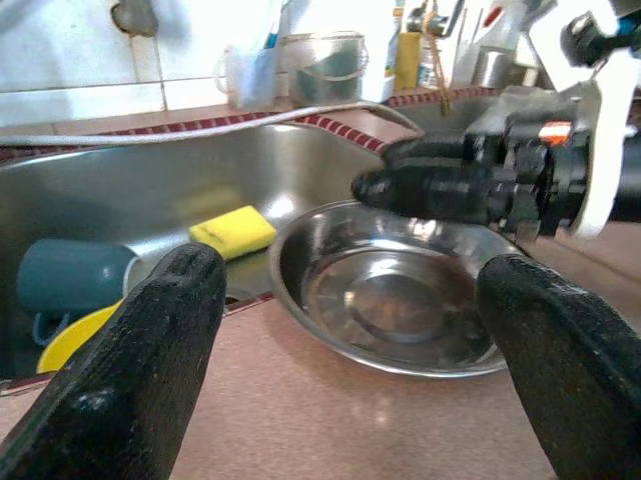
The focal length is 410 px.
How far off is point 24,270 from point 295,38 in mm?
408

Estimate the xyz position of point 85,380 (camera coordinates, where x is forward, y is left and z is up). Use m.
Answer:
(0.057, 0.034, -0.020)

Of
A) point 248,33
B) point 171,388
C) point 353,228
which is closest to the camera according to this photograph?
point 171,388

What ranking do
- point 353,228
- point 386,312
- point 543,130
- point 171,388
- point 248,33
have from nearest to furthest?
point 171,388 < point 543,130 < point 386,312 < point 353,228 < point 248,33

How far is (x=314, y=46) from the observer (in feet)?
1.709

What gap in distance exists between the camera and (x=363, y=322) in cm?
22.1

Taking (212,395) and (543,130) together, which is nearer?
(212,395)

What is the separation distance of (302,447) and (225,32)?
547mm

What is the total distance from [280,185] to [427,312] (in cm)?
39.1

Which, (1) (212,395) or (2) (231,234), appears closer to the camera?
(1) (212,395)

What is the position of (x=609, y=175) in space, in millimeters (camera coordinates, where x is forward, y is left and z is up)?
(179, -129, 29)

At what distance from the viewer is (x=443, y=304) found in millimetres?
237

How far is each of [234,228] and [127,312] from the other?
1.560 feet

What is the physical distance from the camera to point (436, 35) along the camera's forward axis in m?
0.694

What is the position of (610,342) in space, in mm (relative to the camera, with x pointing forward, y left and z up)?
(64, -46, -17)

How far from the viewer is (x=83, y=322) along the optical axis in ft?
1.107

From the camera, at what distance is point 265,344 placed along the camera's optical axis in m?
0.200

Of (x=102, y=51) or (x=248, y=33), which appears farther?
(x=248, y=33)

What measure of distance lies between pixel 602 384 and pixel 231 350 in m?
0.163

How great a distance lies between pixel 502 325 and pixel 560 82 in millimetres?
175

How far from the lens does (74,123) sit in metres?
0.478

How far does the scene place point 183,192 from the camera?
51.6cm

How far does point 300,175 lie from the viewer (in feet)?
1.884
